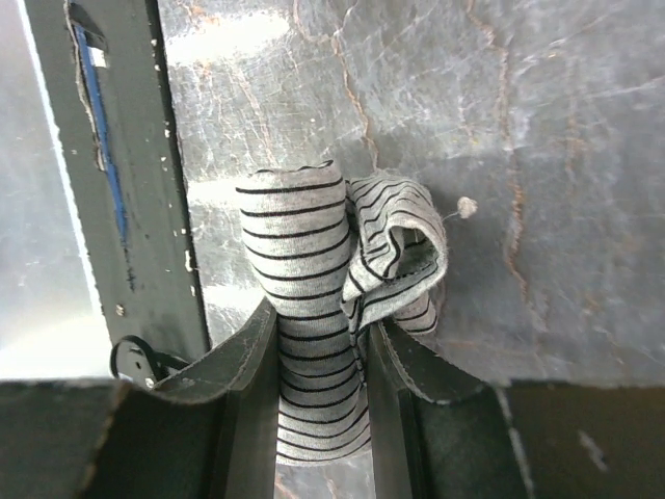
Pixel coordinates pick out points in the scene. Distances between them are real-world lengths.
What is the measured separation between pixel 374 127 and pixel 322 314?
74 millimetres

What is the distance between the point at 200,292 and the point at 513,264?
0.570ft

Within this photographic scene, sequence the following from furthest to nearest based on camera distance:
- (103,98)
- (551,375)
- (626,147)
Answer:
(103,98) → (551,375) → (626,147)

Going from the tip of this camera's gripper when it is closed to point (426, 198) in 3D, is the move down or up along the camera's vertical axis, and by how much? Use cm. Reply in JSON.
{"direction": "up", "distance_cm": 3.7}

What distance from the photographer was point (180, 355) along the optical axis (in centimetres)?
26.8

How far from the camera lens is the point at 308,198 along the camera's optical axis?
11.2cm

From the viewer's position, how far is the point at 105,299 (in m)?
0.298

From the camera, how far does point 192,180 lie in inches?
8.43

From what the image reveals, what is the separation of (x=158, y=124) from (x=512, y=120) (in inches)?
6.95

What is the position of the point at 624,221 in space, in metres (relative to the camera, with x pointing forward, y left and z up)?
(0.115, -0.084, 0.008)

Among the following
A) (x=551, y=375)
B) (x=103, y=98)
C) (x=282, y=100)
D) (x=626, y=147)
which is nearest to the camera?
(x=626, y=147)

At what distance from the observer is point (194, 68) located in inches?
7.52

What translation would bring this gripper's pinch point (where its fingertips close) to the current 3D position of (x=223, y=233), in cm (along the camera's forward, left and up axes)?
(6.3, 5.4, 3.0)

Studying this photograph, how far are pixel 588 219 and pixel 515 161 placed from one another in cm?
2.7

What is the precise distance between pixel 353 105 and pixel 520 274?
84mm

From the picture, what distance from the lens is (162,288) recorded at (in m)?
0.255

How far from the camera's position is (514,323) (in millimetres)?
141

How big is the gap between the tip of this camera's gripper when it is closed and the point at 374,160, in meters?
0.058

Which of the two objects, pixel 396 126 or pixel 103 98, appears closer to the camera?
pixel 396 126

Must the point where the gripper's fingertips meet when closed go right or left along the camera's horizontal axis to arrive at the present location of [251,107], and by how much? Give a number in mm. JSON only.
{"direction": "left", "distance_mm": 33}

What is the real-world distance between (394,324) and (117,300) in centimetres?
24.5

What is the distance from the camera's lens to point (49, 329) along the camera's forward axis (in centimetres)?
38.1

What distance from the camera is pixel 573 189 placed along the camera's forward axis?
120 millimetres

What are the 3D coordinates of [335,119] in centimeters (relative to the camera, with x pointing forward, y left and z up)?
(15.8, -0.2, 5.1)

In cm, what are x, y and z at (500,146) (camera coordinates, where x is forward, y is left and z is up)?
(12.8, -5.4, 3.3)

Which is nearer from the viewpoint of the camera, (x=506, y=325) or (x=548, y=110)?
(x=548, y=110)

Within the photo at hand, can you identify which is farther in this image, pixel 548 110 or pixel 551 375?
pixel 551 375
